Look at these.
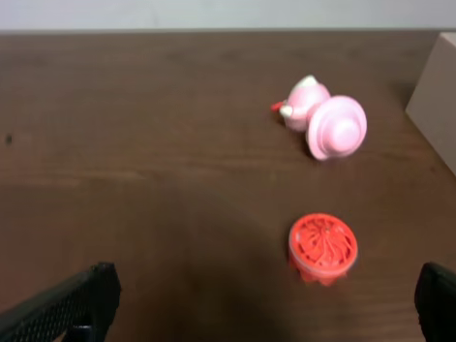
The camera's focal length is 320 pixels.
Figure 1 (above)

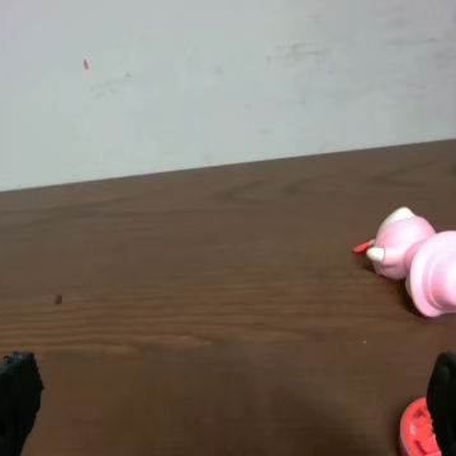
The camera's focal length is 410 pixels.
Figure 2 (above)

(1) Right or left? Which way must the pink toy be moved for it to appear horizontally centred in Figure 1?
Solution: Left
